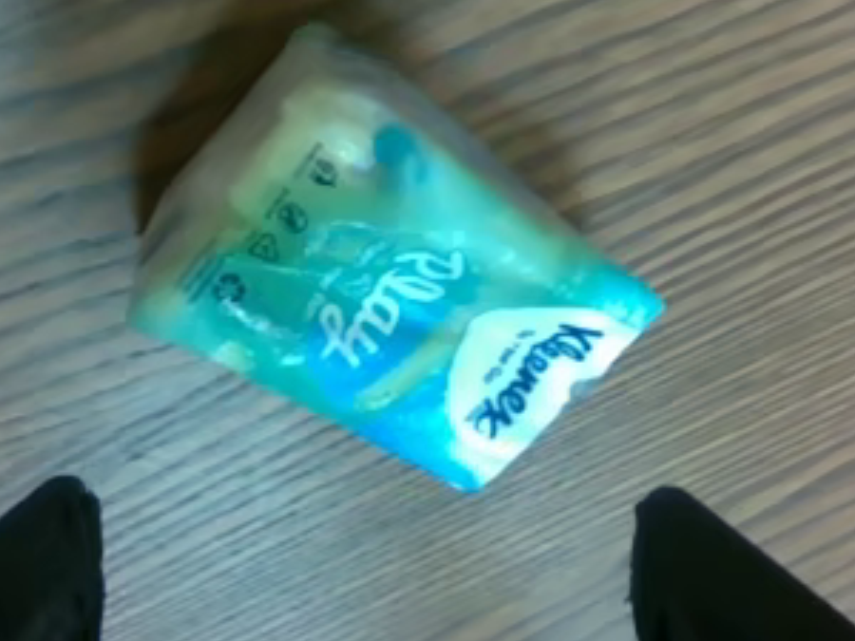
How wide is the tissue pack, for grasping purposes (cm)? Just the number.
5.0
real length of the tissue pack (cm)? Just the number.
7.6
How far from the camera would you say the tissue pack is (cm)? Just the number.
14.4
